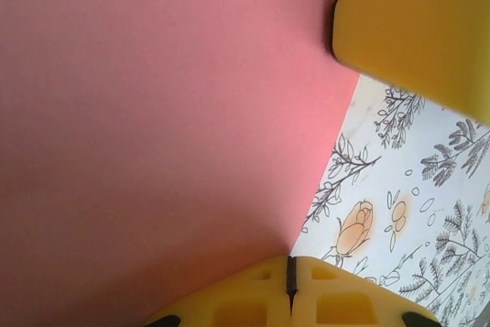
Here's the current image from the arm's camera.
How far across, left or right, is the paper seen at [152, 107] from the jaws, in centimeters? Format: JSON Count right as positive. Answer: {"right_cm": -2.4}
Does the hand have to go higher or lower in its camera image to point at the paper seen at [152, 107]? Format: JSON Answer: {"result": "up"}
